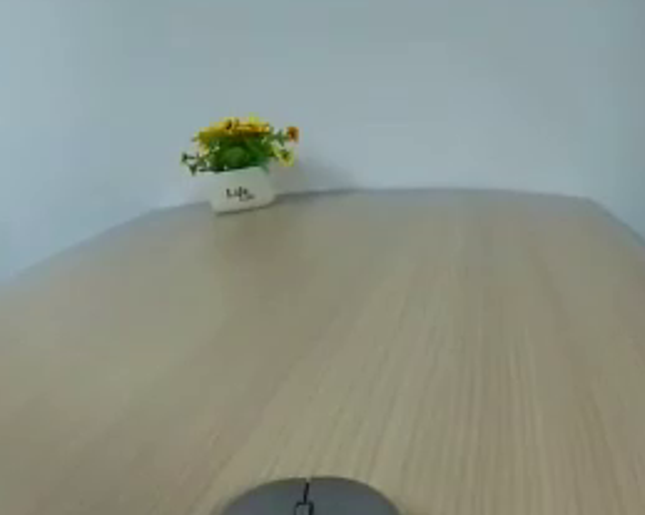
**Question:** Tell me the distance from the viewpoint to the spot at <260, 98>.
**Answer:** Roughly 832 mm.

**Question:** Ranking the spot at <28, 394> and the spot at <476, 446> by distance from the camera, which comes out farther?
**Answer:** The spot at <28, 394>.

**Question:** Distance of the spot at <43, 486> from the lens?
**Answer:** Roughly 130 mm.

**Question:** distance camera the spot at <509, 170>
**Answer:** Roughly 726 mm.

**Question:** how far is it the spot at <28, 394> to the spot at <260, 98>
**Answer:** Roughly 757 mm.

